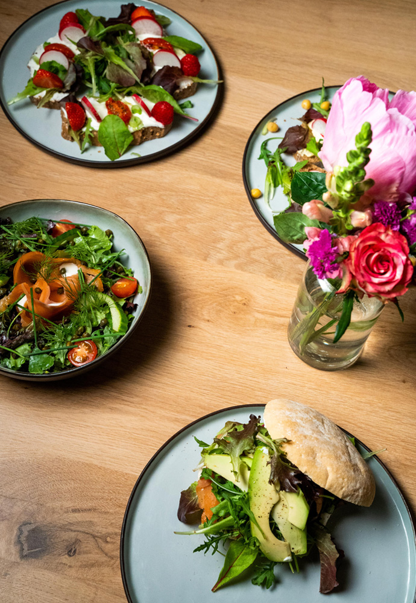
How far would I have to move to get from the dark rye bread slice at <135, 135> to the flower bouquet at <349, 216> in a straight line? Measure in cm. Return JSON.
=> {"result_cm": 39.3}
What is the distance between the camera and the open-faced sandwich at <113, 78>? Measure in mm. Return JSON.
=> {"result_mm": 865}
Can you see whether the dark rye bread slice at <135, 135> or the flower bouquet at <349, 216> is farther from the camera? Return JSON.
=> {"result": "dark rye bread slice"}
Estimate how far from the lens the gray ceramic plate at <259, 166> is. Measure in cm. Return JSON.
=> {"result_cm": 85.1}
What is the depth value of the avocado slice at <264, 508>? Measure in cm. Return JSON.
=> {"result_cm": 63.3}
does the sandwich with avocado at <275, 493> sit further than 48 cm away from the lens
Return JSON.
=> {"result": true}
